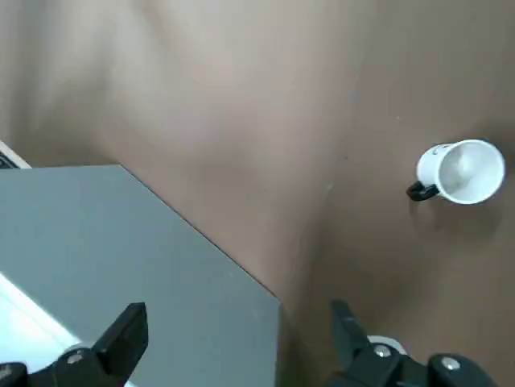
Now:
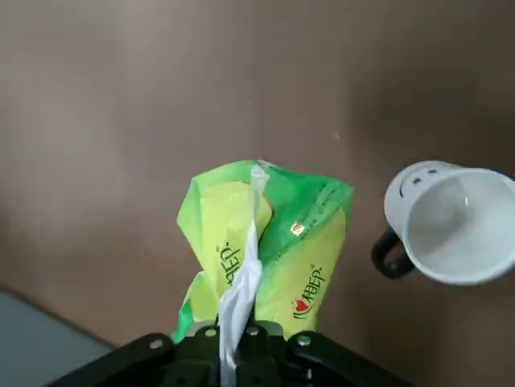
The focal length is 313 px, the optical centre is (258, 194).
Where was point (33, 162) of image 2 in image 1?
[194, 94]
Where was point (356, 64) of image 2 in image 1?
[418, 81]
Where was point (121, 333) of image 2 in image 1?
[215, 227]
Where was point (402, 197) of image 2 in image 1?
[435, 154]
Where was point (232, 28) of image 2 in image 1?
[352, 44]
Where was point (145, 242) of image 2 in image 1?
[256, 163]
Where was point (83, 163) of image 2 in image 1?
[230, 102]
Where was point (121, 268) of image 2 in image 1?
[233, 178]
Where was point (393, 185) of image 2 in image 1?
[427, 152]
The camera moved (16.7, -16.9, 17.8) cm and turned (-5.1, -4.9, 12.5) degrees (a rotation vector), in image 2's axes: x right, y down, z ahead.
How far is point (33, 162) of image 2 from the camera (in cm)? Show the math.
Same point in image 1: (194, 94)
Lens distortion: small
Without the rotation = (194, 94) rotated by (5.1, 4.9, -12.5) degrees = (196, 78)
Disparity in x = 196 - 33 = 163 px
Pixels from centre = 196 - 258 = -62 px
Depth = (focal length × move right - pixels from centre × move ahead) / disparity = (313 × 16.7 - (-62) × 17.8) / 163 = (5227.1 - (-1103.6)) / 163 = 6330.7 / 163 = 38.8 cm
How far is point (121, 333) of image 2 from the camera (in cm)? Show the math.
Same point in image 1: (215, 227)
Lens distortion: small
Without the rotation = (215, 227) rotated by (5.1, 4.9, -12.5) degrees = (247, 205)
Disparity in y = 205 - 333 = -128 px
Pixels from centre = 205 - 194 = 11 px
Depth = (focal length × move down - pixels from centre × move ahead) / disparity = (313 × (-16.9) - 11 × 17.8) / (-128) = (-5289.7 - 195.8) / (-128) = -5485.5 / (-128) = 42.9 cm
